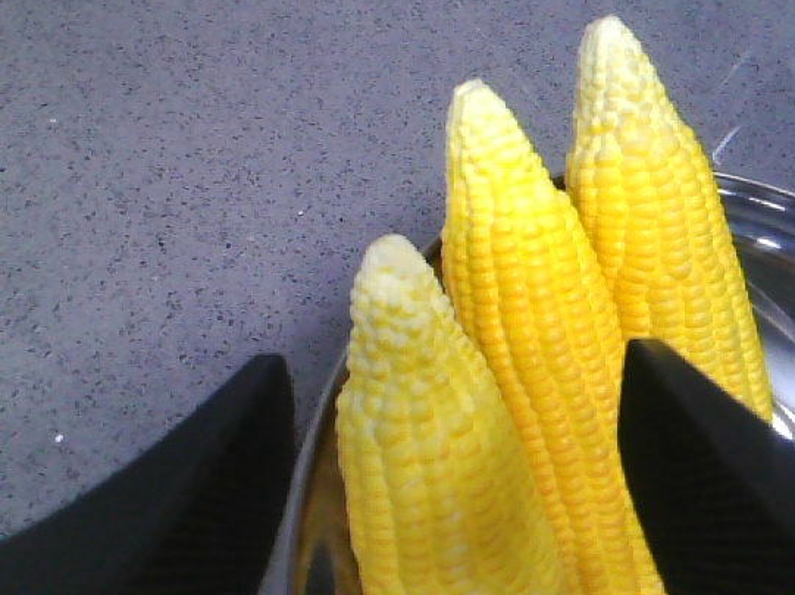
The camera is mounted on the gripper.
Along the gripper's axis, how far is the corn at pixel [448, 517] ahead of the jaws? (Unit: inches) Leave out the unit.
0.6
